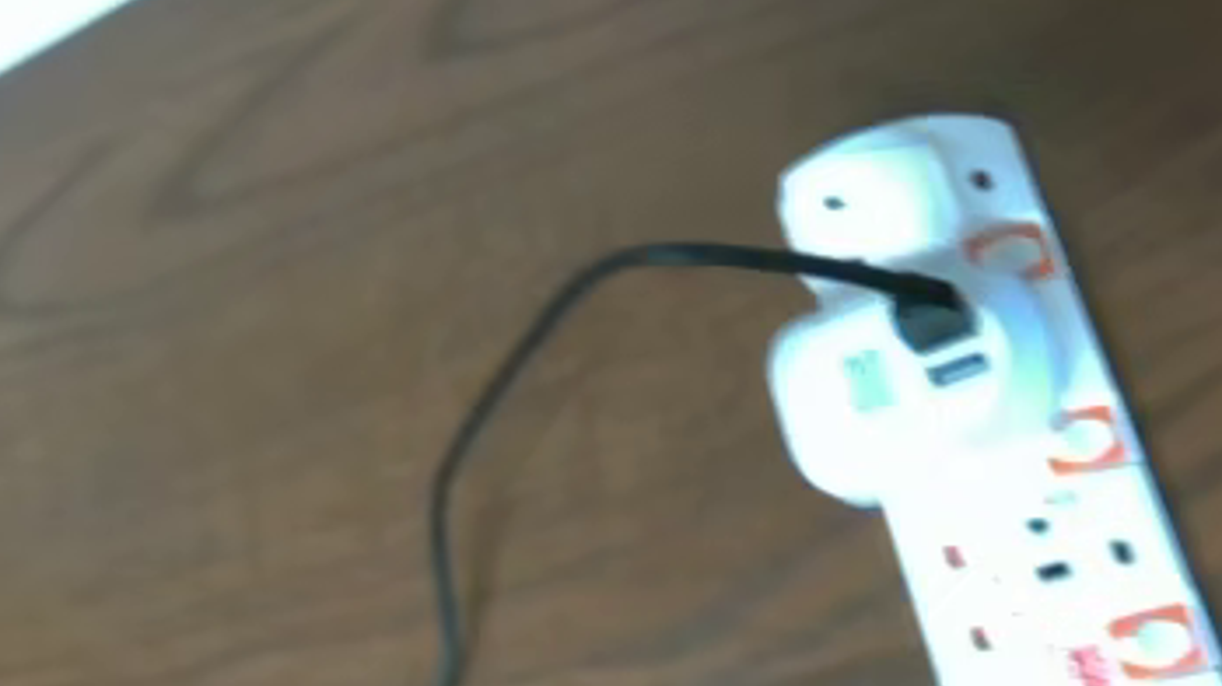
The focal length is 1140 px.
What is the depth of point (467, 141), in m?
0.418
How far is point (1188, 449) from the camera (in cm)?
30.8
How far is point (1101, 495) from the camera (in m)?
0.293
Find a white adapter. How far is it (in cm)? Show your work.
Pixel: (954, 411)
Edges: (932, 659), (1182, 557)
Apparent size = √((1182 - 932)² + (659 - 557)²) = 270 px
Physical size ≈ 6.8 cm
Distance from the camera = focal length × physical size / apparent size = 1140 × 6.8 / 270 = 28.7 cm
